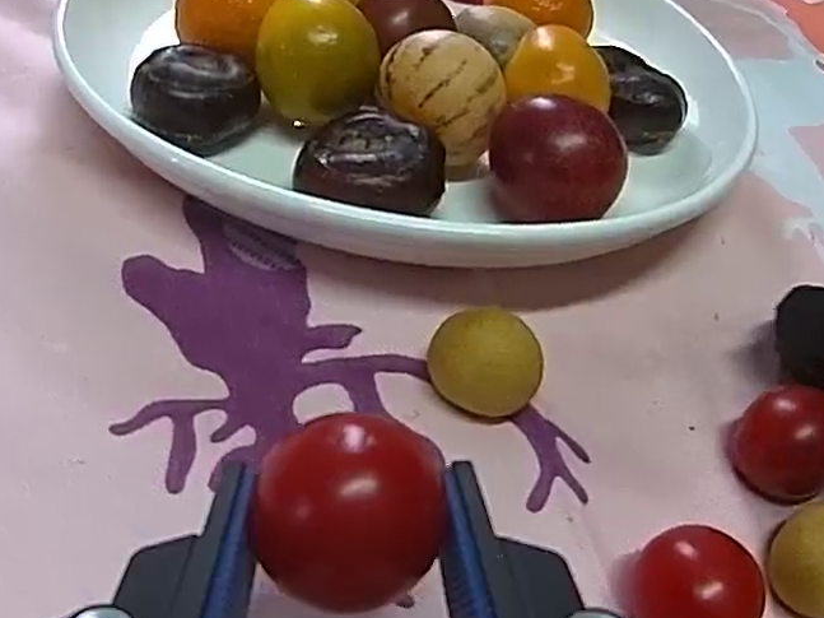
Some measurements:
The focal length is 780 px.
> Which of these is closer to the viewer: the white plate or the red tomato at (347, 500)?
red tomato
> Planning a pinch grasp: is the small yellow fruit at (482, 351) narrower than the 1 cm finger gap? Write 1 for yes and 0 for no.
0
> I'm curious how wide the red tomato at (347, 500) is. Give it in cm. Number only.
2.8
> Can you measure the white plate at (113, 12) to the red tomato at (347, 500) (cm)? Number only.
23.1
